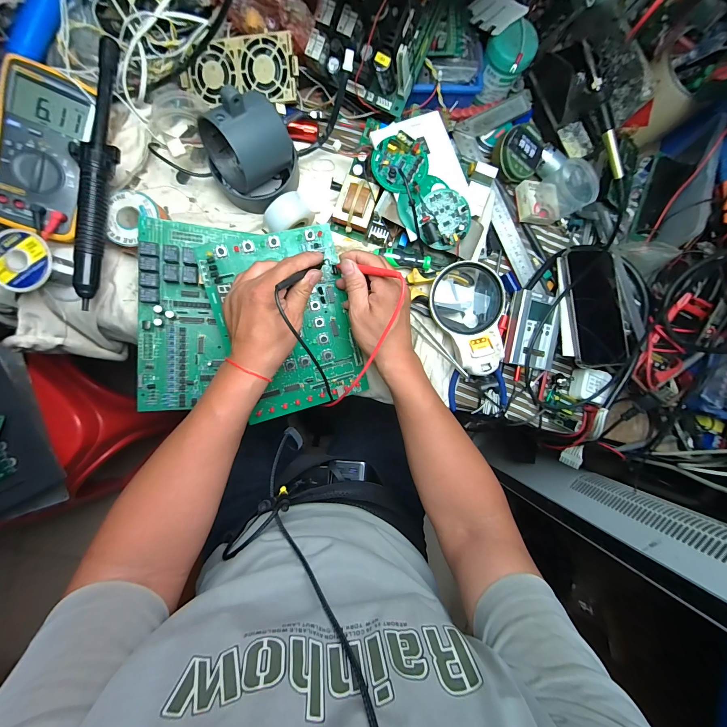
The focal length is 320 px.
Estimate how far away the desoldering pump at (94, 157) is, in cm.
37.2
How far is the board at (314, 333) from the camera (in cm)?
39.2
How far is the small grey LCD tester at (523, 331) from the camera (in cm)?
45.3
